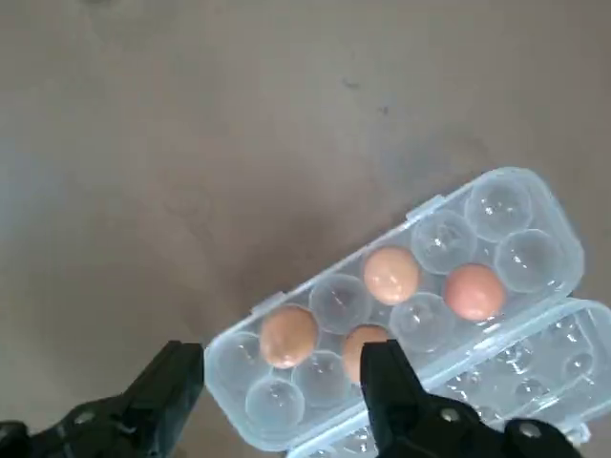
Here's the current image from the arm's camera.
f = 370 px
Q: Depth of the surface at (103, 144) from the viewer, in cm? Digits only.
A: 33
Q: How much distance separates the camera from the surface at (544, 101), in cm? Digits only.
A: 30
Q: Where along the depth axis is the surface at (251, 142), counting from the camera, in cm? Digits only.
A: 32
Q: Estimate how far from the lens the surface at (290, 194) is. Measure in cm. Digits only.
A: 32
Q: How far does the camera sit from the surface at (512, 299), in cm? Digits only.
A: 29
Q: Estimate the camera's range to the surface at (543, 136). Measure in cm. Digits only.
A: 30
Q: In this picture, how far from the camera is the surface at (205, 261), in cm? Digits only.
A: 33
